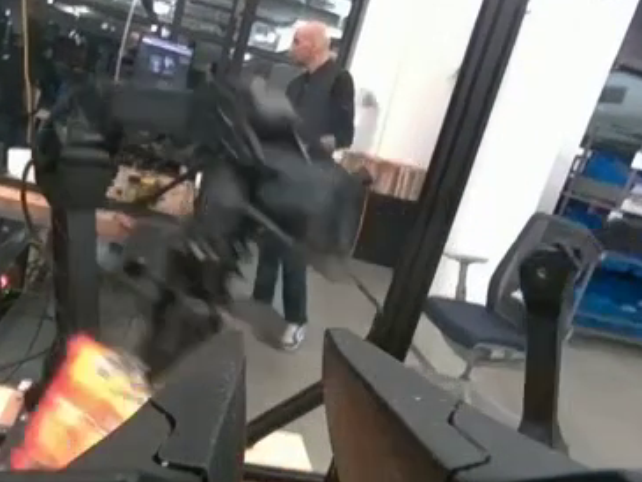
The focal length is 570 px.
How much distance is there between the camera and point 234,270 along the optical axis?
465 mm

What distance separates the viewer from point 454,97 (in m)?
0.65

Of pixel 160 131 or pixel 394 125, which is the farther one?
pixel 394 125

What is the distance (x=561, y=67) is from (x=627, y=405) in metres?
2.27

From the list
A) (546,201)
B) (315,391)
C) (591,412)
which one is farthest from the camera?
(546,201)

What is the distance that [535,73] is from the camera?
160.04 inches

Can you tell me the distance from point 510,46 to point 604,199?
4324 mm

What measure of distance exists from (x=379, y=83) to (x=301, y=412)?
4578mm

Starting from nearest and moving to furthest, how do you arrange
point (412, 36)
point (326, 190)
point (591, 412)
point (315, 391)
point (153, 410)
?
point (153, 410) < point (326, 190) < point (315, 391) < point (591, 412) < point (412, 36)

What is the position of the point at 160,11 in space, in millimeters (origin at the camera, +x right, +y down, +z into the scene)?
(-1255, -1796, 4354)

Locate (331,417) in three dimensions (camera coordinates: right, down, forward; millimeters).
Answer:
(1, 30, 97)

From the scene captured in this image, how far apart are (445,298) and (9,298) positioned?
7.673 ft

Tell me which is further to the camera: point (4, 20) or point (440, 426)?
point (4, 20)

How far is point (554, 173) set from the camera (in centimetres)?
420.5

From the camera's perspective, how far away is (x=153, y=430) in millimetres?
64

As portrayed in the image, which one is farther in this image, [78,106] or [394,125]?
[394,125]

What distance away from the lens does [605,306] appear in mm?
4999

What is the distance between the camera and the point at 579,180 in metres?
4.50

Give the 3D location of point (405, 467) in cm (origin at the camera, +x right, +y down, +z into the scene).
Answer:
(1.0, 2.7, 6.9)

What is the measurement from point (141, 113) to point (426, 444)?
0.54m

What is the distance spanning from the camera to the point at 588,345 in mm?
5068

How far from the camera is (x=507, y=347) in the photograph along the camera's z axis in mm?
3000

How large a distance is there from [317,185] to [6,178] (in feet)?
5.94
